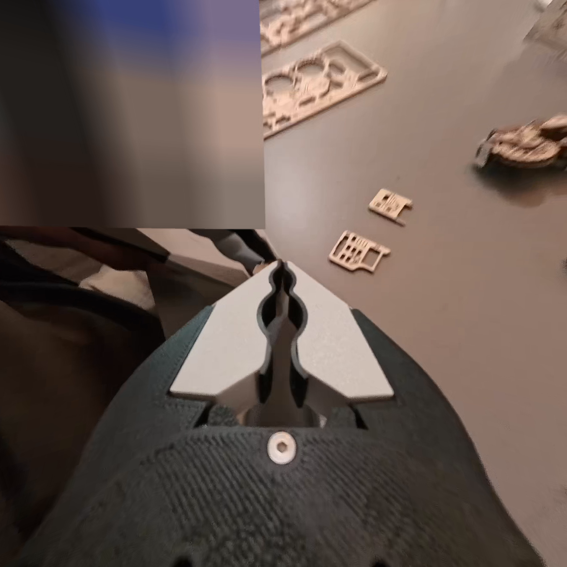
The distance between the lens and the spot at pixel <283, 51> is 302mm.
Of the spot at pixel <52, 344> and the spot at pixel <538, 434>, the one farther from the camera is the spot at pixel <52, 344>.
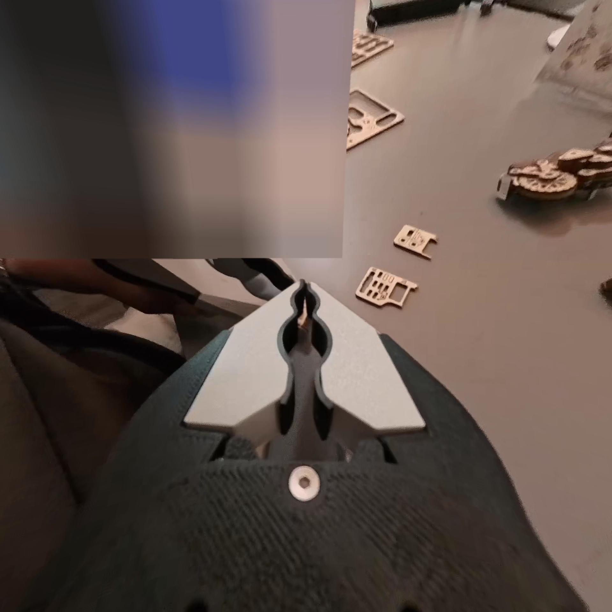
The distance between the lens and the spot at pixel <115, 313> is 456mm.
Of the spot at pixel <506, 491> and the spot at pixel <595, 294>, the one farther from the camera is the spot at pixel <595, 294>.
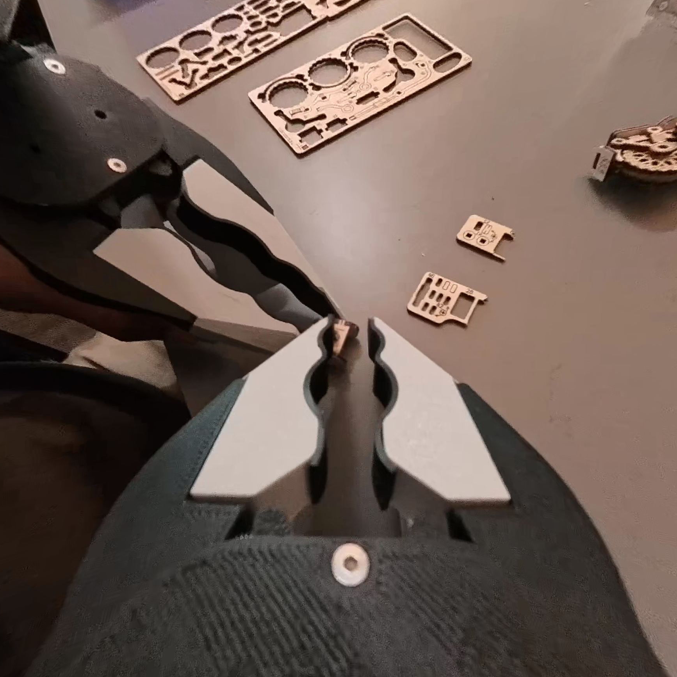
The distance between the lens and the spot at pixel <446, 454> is 70mm.
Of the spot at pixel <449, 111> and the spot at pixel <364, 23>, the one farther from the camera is the spot at pixel <364, 23>.
